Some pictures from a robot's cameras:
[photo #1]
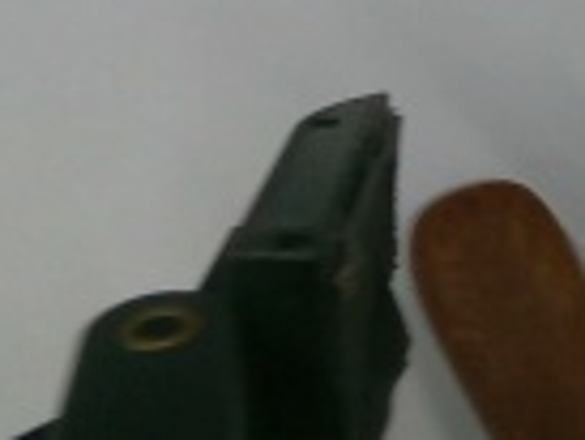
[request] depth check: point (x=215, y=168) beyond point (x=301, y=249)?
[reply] yes
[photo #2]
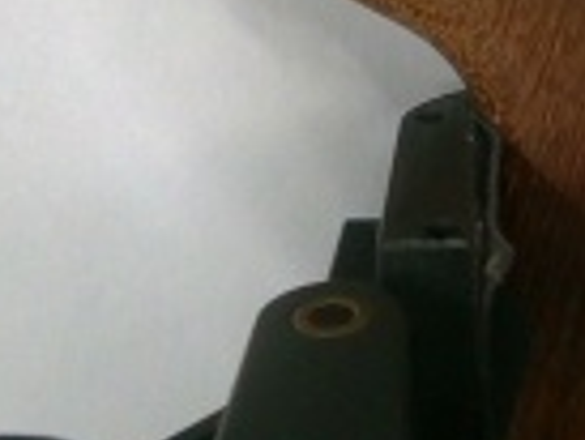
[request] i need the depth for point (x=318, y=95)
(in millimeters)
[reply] 106
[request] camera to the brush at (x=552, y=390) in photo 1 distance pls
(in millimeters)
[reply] 154
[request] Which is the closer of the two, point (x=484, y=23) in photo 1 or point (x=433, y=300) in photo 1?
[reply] point (x=433, y=300) in photo 1
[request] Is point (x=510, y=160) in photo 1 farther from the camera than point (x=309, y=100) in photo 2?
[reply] yes
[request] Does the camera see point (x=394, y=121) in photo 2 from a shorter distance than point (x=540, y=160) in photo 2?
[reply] no
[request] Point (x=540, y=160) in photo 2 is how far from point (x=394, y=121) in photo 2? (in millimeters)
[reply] 28
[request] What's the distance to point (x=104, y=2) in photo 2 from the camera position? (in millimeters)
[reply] 108
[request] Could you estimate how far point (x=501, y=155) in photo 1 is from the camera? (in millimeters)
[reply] 190
